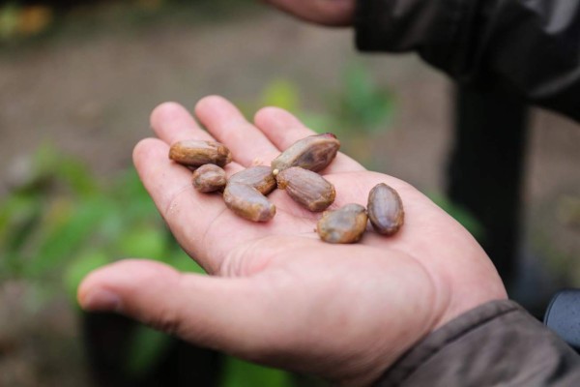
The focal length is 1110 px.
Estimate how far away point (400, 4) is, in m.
0.49
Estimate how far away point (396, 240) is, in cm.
38.0
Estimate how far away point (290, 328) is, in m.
0.33
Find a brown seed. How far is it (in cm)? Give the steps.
Position in the image: (308, 153)
Edge pixels: (271, 165), (339, 143)
Apparent span = √((339 − 271)² + (165 − 143)²) = 71 px
Real span ≈ 2.9 cm
Depth = focal length × real span ÷ apparent span = 1110 × 2.9 ÷ 71 = 45.3 cm
